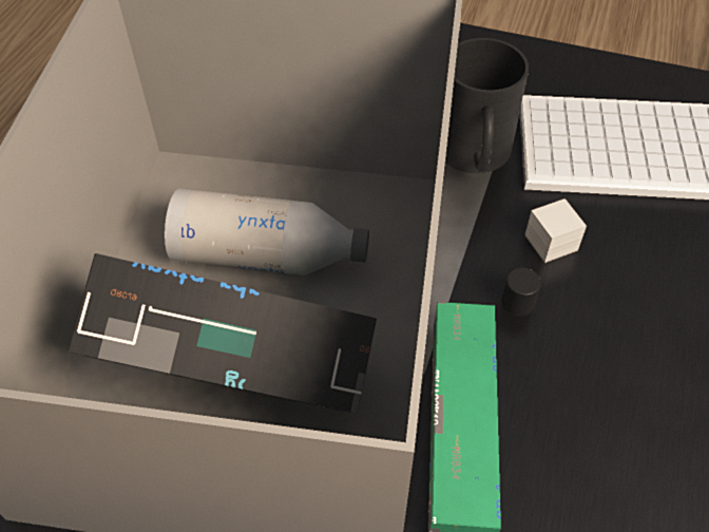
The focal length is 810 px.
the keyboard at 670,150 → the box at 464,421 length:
40 cm
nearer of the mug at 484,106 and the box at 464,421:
The box
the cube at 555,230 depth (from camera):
74 cm
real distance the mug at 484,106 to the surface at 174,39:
29 cm
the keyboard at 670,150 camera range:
83 cm
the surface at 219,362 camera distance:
57 cm
